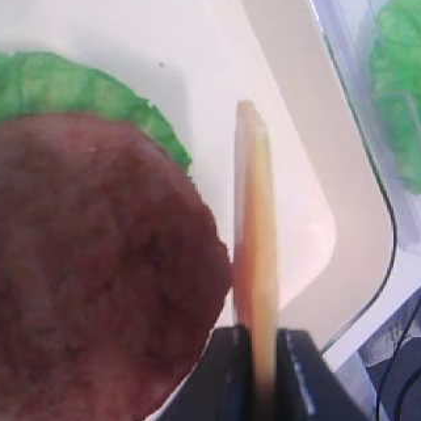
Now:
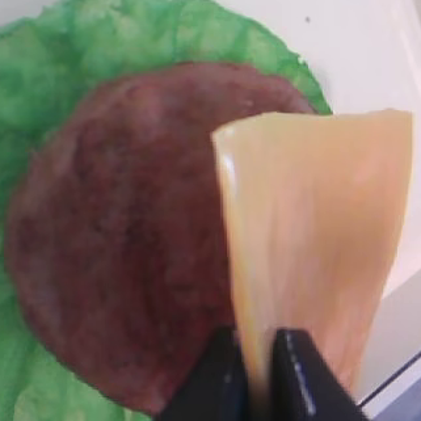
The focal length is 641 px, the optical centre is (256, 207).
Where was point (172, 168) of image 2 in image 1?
[19, 218]
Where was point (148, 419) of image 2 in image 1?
out of view
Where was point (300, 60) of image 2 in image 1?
[150, 105]
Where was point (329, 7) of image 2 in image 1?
[184, 58]
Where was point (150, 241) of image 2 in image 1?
[1, 290]
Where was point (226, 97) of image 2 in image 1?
[69, 148]
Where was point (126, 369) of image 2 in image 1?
out of view
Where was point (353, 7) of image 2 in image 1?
[207, 57]
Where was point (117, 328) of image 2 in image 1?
out of view
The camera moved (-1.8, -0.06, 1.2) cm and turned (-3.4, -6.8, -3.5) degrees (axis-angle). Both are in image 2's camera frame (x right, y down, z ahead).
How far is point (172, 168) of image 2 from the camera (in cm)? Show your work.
Match in image 1: (19, 218)
Lens distortion: small
Without the rotation = (19, 218) rotated by (3.4, 6.8, 3.5) degrees = (103, 168)
Parallax in x = 103 - 172 = -69 px
Pixels from centre = 103 - 256 = -153 px
Depth = (focal length × move right - pixels from centre × move ahead) / parallax = (641 × (-1.8) - (-153) × 1.2) / (-69) = (-1153.8 - (-183.6)) / (-69) = -970.2 / (-69) = 14.1 cm
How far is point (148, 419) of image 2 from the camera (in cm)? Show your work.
Match in image 1: out of view, so can't triangulate
Depth ≈ 18.1 cm
